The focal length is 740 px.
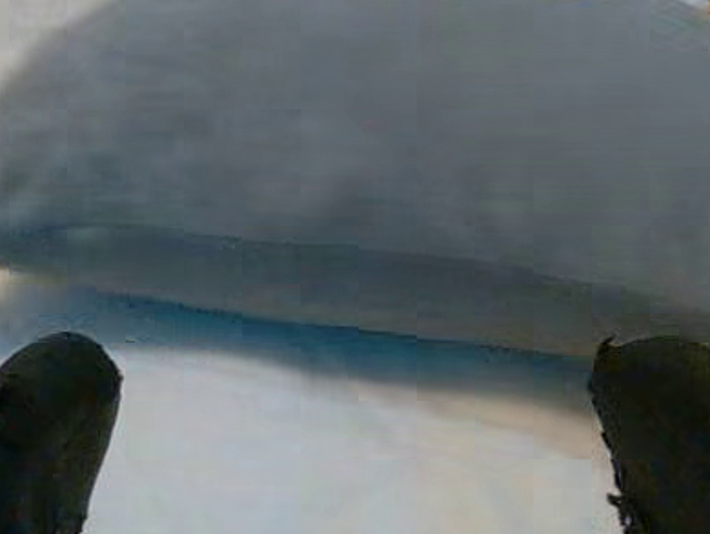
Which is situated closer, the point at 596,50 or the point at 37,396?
the point at 37,396

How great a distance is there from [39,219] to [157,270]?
0.174ft

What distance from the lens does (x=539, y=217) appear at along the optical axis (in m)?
0.29

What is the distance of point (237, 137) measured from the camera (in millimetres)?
303

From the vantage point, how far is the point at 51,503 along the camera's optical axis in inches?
2.89

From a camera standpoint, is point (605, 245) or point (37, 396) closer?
point (37, 396)

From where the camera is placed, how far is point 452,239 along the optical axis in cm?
29.1

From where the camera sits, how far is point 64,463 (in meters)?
0.08

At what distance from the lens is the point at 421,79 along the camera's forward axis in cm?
31.9

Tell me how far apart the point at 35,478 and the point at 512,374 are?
1.021 feet

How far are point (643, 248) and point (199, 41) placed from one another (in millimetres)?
205

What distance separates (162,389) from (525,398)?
0.562 feet

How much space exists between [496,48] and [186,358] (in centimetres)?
20.4

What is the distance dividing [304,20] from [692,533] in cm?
30.1

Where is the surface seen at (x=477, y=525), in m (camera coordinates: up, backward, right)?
(-0.107, -0.303, 0.050)

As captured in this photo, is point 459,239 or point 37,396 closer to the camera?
point 37,396

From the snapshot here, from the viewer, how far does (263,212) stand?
0.30 m

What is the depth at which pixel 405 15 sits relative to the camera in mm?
349

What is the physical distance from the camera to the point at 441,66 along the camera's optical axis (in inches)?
12.79

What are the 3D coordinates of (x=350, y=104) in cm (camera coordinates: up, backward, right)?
(6.7, -31.0, -0.2)

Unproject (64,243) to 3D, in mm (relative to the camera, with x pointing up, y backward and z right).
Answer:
(10, -308, -124)
